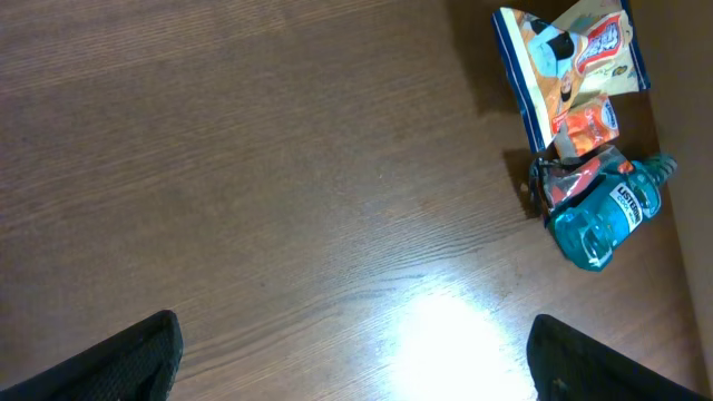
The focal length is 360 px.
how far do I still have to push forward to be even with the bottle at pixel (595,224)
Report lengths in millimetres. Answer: 277 millimetres
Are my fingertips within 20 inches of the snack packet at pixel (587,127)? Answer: yes
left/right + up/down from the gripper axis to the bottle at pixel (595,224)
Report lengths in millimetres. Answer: 264 millimetres to the right and 117 millimetres down
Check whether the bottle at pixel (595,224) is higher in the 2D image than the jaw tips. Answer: yes
